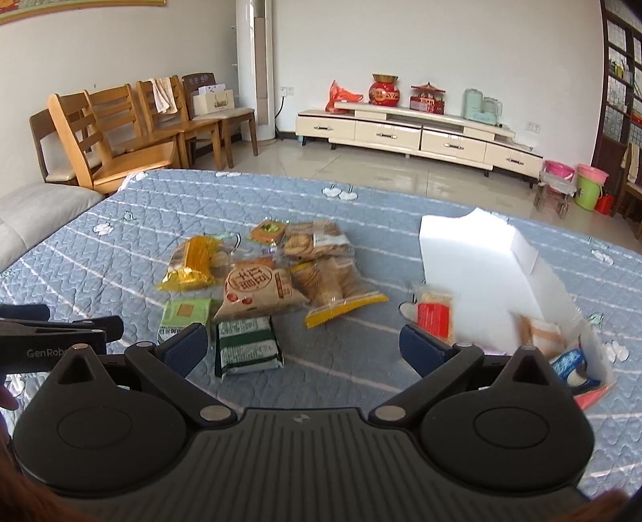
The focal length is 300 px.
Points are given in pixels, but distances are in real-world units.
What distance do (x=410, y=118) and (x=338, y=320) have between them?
243.9 cm

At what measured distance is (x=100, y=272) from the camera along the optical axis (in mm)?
359

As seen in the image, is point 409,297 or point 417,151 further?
point 417,151

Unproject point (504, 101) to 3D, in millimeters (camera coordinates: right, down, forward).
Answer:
(1639, -1285, 1848)

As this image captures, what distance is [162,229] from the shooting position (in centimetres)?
45.2

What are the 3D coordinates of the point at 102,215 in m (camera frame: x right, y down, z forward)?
(-0.432, -0.085, 0.517)

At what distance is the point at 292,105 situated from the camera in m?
2.68

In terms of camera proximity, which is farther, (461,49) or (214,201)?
(461,49)

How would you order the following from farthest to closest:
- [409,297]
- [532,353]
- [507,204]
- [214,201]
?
[507,204] > [214,201] > [409,297] > [532,353]

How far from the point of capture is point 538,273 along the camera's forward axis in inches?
13.16

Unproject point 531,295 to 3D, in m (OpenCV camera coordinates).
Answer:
(0.283, 0.050, 0.300)

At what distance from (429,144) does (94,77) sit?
2.54 metres

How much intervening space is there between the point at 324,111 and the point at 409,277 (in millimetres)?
2599

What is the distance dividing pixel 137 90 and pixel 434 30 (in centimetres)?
237.2

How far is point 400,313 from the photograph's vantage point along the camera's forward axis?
0.29 m

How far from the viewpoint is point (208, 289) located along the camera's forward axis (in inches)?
12.82

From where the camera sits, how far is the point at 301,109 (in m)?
2.68

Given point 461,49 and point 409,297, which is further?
point 461,49

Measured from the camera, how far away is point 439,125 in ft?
7.09

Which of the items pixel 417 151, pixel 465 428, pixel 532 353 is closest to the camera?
pixel 465 428

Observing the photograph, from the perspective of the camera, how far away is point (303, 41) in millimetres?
2269

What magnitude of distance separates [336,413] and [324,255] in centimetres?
29.8

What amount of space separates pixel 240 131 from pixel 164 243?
2639mm
